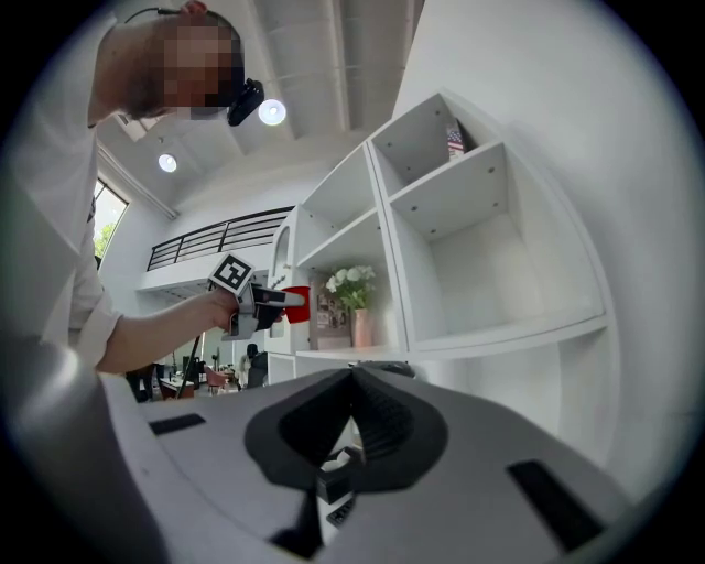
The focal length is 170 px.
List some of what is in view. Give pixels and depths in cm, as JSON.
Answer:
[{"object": "cup", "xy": [300, 314], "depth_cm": 35.3}]

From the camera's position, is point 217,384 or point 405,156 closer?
point 405,156

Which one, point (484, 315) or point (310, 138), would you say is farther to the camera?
point (310, 138)

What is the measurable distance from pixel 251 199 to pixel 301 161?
143.2 cm

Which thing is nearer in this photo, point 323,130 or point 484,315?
point 484,315

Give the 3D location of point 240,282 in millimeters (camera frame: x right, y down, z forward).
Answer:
(-200, 0, 262)

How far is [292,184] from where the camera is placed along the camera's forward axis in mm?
3092

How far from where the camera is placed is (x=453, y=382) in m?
0.80

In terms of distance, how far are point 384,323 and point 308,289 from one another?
319 mm

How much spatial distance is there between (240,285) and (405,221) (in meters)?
0.38

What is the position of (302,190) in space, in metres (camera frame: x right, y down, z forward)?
(-1.034, -1.875, 3.035)

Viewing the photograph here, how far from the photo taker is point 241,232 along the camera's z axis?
2.79 meters

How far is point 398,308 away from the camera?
28.4cm

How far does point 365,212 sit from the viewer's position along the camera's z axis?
755 mm

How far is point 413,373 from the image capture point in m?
1.19

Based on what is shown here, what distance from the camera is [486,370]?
0.56 meters

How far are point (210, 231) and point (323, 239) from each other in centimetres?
375.2

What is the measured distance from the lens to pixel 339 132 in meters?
3.48
